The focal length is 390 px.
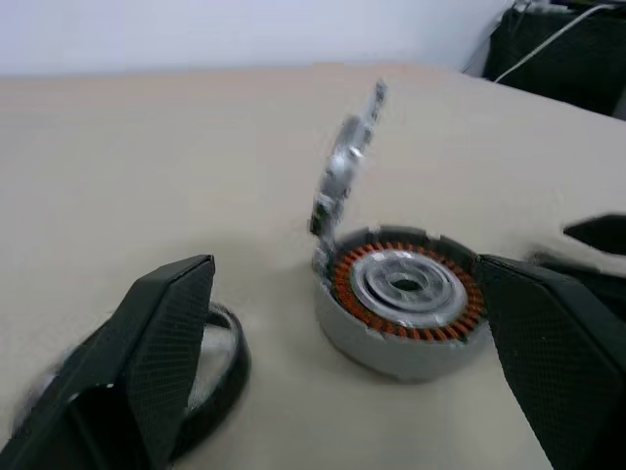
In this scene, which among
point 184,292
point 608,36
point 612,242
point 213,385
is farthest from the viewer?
point 608,36

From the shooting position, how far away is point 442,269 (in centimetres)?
20.1

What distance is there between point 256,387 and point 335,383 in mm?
33

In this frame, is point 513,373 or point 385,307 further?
point 385,307

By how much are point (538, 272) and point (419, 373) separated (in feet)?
0.316

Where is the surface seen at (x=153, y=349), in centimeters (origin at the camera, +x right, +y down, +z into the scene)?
(-2.7, 1.9, 6.4)

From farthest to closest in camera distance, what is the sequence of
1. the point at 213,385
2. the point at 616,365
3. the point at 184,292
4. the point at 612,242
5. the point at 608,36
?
1. the point at 608,36
2. the point at 612,242
3. the point at 213,385
4. the point at 184,292
5. the point at 616,365

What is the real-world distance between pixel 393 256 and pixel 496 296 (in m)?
0.116

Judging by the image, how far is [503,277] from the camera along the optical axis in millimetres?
89

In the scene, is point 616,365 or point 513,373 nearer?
point 616,365

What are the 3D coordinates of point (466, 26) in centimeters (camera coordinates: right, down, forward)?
(36.3, -50.0, 89.5)

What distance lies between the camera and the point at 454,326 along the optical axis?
0.556ft

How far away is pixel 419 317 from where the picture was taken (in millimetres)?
171

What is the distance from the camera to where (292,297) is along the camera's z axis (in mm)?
209

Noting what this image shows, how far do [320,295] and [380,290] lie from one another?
29 mm

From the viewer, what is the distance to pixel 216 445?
0.444 feet

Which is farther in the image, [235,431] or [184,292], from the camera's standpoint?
[235,431]

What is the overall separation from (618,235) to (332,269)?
0.164 m

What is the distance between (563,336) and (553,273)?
16mm

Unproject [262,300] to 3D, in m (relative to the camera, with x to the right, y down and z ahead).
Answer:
(-0.027, 0.033, 0.204)

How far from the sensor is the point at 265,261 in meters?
0.230

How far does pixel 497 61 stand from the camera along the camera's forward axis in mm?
942

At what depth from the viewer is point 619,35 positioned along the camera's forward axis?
77.2cm
